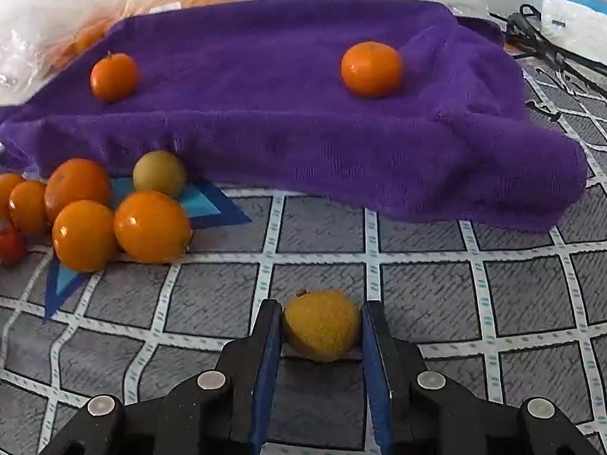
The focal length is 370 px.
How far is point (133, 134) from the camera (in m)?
0.171
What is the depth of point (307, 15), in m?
0.294
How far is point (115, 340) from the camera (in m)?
0.125
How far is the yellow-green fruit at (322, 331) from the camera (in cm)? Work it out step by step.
Physical span ≈ 2.2 cm
Opposite edges: (321, 291), (323, 361)
Span in the image = √((323 - 321)² + (361 - 291)²) = 70 px
Distance from the camera = focal length × physical span / span in the image = 370 × 2.2 / 70 = 11.6 cm
